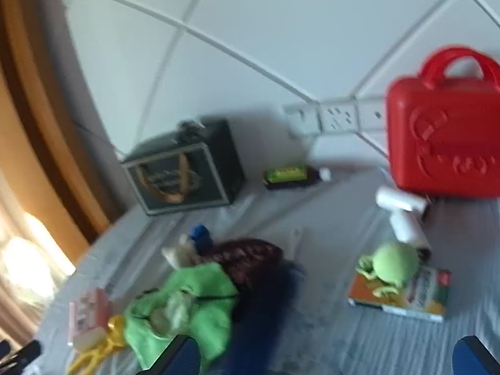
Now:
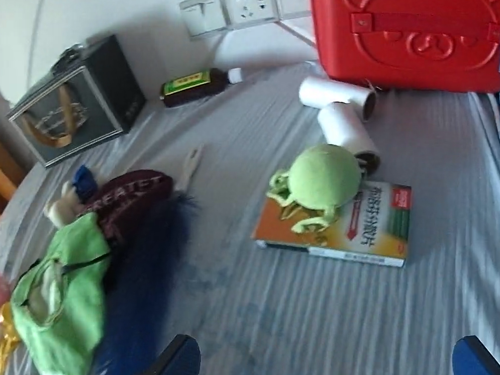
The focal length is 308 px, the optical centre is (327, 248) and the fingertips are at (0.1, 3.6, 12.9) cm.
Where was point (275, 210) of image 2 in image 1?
[362, 280]
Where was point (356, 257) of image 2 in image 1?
[412, 314]
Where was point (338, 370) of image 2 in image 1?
out of view
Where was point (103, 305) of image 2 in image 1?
[230, 329]
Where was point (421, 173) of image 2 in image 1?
[458, 262]
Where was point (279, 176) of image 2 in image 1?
[365, 259]
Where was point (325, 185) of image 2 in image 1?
[397, 267]
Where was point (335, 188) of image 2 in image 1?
[403, 270]
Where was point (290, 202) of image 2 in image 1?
[373, 276]
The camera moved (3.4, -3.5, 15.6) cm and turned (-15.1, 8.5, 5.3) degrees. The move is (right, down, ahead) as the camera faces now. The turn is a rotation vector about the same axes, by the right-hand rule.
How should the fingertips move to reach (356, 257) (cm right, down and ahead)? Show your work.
Same point in image 1: (412, 314)
Lens distortion: too large to triangulate
Depth ≈ 27.3 cm
Right of the camera = (x − centre x) × depth / focal length = (356 − 327) × 27.3 / 308 = 2.6 cm
Down from the camera = (y − centre y) × depth / focal length = (257 − 248) × 27.3 / 308 = 0.8 cm
From the fingertips = (right, down, depth) − fingertips = (2.6, 0.8, 27.3) − (0.1, 3.6, 12.9) = (2.5, -2.8, 14.4) cm
Between the fingers? no
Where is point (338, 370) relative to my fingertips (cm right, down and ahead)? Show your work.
Same point in image 1: out of view, so can't triangulate
Depth ≈ 23.4 cm
Right of the camera ≈ 0.9 cm
Down from the camera ≈ 9.9 cm
From the fingertips = (right, down, depth) − fingertips = (0.9, 9.9, 23.4) − (0.1, 3.6, 12.9) = (0.8, 6.3, 10.5) cm
Between the fingers? no
